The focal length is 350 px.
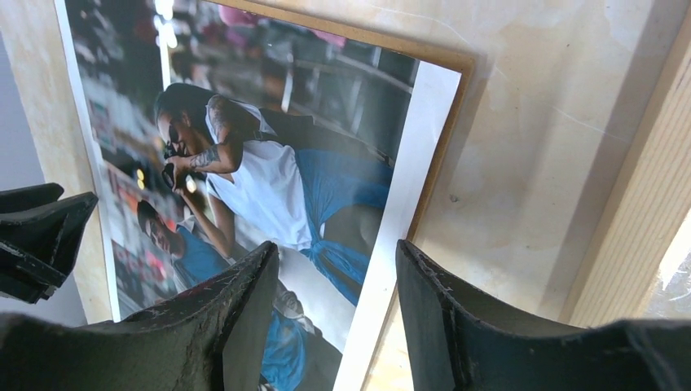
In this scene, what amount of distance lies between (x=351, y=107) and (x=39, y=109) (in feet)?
1.210

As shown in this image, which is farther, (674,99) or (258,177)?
(258,177)

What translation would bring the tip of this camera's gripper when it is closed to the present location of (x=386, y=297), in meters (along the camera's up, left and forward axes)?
(-0.030, -0.024, 0.028)

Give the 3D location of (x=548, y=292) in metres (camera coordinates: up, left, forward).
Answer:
(-0.036, -0.077, 0.133)

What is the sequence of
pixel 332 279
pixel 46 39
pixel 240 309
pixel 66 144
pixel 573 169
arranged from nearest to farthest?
pixel 240 309
pixel 573 169
pixel 332 279
pixel 46 39
pixel 66 144

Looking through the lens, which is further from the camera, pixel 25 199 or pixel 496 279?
pixel 25 199

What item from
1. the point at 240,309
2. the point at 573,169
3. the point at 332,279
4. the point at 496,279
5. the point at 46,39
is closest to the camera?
the point at 240,309

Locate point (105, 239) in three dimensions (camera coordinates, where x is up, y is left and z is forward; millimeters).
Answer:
(-42, 247, 358)

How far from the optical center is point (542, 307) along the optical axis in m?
0.136

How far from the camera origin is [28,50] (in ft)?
1.043

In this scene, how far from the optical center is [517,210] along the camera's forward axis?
0.130 meters

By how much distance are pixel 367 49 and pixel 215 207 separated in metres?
0.148

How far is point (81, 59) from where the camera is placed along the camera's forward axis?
10.56 inches

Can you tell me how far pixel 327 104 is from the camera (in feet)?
0.526

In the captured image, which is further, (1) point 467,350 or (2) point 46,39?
(2) point 46,39

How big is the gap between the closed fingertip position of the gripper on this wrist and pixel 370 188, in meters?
0.032

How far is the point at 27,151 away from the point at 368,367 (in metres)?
0.483

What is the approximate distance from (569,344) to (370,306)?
0.150m

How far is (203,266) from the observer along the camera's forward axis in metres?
0.267

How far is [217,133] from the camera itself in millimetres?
208

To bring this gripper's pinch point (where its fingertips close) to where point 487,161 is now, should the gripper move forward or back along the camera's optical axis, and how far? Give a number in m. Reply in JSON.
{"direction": "back", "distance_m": 0.019}

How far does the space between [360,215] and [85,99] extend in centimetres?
26.6

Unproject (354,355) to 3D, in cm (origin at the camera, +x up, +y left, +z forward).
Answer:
(-9.1, -0.5, 20.4)

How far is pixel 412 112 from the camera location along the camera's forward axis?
0.458 feet

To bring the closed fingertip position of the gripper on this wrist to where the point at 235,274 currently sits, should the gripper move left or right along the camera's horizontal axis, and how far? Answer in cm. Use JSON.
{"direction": "left", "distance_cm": 2.8}

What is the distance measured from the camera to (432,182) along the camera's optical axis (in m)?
0.145

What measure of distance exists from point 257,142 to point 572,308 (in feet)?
0.535
